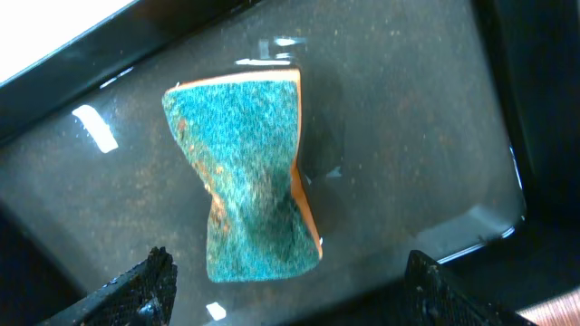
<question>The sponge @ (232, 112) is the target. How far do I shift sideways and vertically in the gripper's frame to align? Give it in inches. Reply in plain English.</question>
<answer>To center the sponge @ (232, 112) on the tool axis, the gripper moves 0.9 inches to the left and 1.5 inches up.</answer>
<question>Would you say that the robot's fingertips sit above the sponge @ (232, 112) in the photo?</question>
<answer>No.</answer>
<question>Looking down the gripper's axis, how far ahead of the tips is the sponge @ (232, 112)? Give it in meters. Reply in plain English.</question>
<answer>The axial distance from the jaws to the sponge @ (232, 112) is 0.042 meters.</answer>
